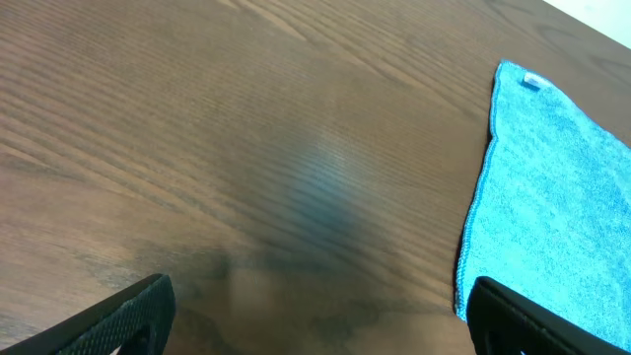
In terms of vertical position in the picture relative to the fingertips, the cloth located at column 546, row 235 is further up.
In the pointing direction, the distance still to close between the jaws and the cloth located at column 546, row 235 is 5.7 inches.
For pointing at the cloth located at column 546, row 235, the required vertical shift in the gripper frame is down.
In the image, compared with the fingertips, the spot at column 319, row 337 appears lower.
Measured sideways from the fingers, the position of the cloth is 7.5 inches right.
